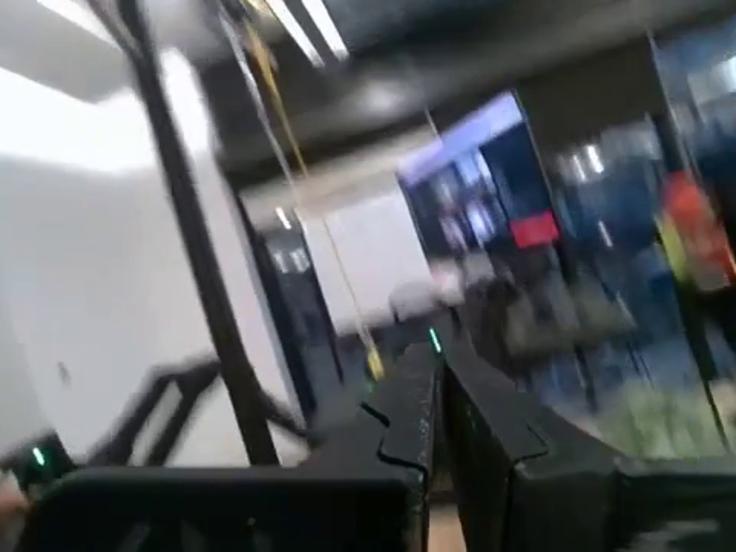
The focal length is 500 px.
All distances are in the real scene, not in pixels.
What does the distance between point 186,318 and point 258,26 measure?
2.144m

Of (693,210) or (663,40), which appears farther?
(663,40)

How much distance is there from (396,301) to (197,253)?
2.834 metres

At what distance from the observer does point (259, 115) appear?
12.551ft

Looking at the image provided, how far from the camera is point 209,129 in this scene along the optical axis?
13.002ft

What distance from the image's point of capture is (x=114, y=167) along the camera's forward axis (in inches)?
138.36

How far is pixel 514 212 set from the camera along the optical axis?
125.0 centimetres

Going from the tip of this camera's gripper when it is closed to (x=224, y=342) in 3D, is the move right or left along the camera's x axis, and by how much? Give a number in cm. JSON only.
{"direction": "left", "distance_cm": 24.1}

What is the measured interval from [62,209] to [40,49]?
0.984m

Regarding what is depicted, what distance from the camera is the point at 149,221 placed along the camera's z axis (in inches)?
141.93

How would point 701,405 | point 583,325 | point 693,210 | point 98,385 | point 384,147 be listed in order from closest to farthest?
point 701,405 → point 583,325 → point 693,210 → point 98,385 → point 384,147

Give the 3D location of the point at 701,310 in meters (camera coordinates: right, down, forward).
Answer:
(1.926, 0.199, 2.769)

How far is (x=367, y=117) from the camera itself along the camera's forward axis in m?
3.566

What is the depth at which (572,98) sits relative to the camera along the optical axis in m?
3.102

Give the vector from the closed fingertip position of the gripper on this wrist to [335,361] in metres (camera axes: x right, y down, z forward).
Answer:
(-0.260, 0.629, 3.699)

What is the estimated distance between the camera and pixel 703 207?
2518 mm

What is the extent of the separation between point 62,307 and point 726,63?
4.090m

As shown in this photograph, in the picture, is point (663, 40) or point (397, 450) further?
point (663, 40)

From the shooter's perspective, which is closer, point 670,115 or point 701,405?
point 701,405

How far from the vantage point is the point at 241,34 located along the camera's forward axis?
12.073 feet

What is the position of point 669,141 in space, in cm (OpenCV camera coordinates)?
(178.5, -79.4, 285.3)

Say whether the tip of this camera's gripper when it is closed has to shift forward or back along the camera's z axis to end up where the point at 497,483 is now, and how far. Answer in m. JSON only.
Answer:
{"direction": "back", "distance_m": 0.044}

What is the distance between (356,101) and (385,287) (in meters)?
1.347

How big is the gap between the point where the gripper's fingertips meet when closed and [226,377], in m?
0.741

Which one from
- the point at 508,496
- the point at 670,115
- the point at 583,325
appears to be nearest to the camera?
the point at 508,496

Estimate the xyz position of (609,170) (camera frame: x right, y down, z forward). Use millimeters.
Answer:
(1502, -652, 3019)

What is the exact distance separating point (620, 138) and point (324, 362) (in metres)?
2.569
